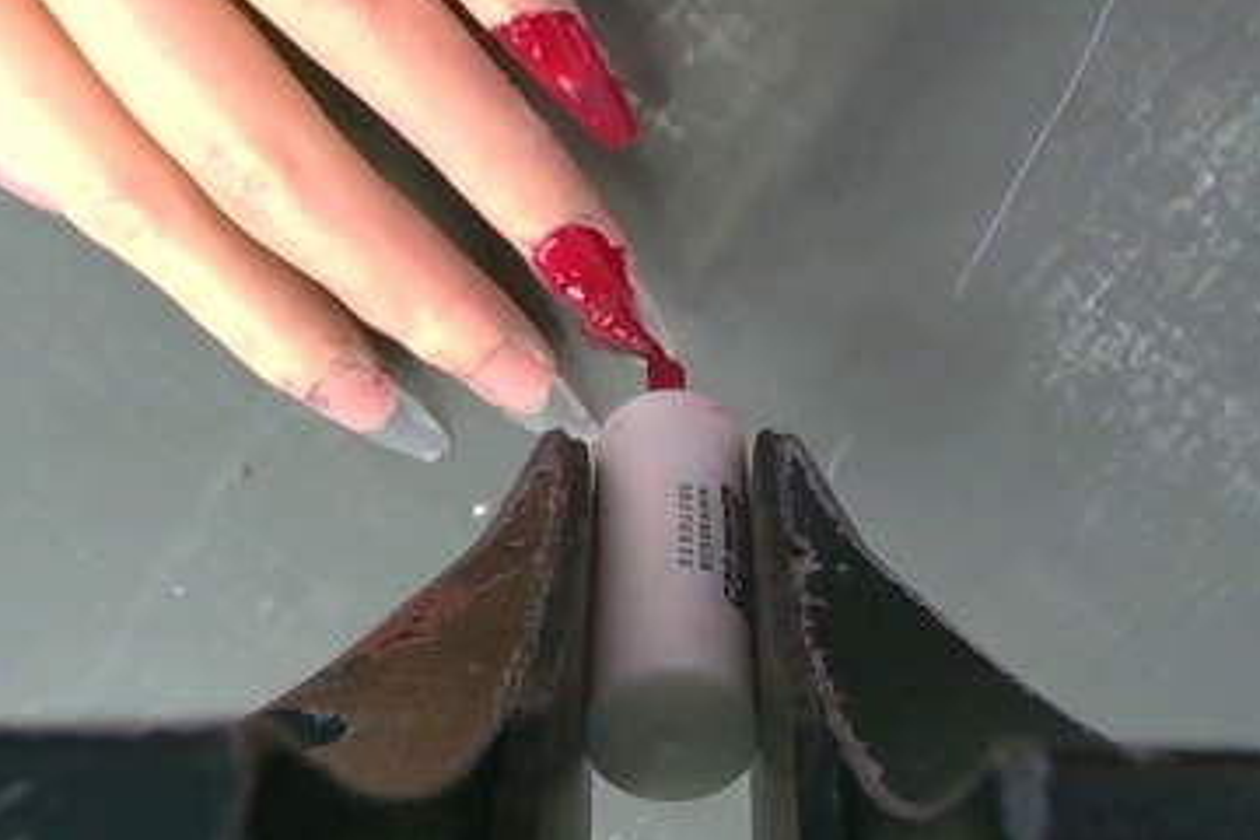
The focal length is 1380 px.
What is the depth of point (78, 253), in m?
0.20
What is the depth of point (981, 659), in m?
0.09
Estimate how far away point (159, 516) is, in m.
0.21
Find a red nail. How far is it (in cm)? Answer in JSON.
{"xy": [554, 40], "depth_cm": 15.8}
